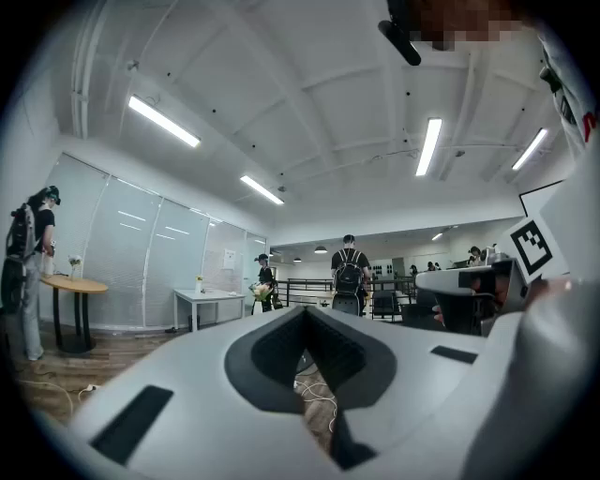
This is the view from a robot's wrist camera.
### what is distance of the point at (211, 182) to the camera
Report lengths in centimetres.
approximately 300.8 cm

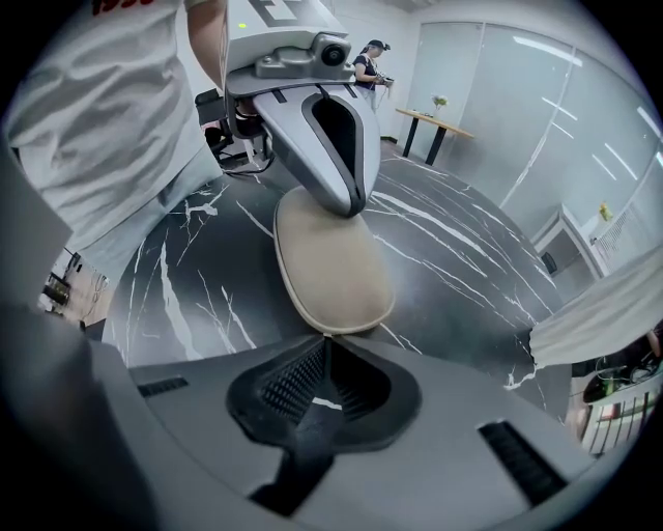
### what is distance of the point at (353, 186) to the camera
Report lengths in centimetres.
approximately 9.6 cm

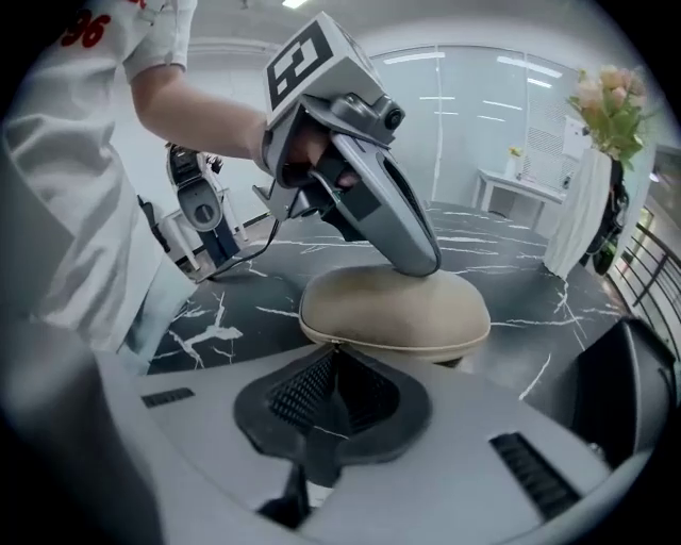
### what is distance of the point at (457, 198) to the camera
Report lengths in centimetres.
approximately 188.5 cm

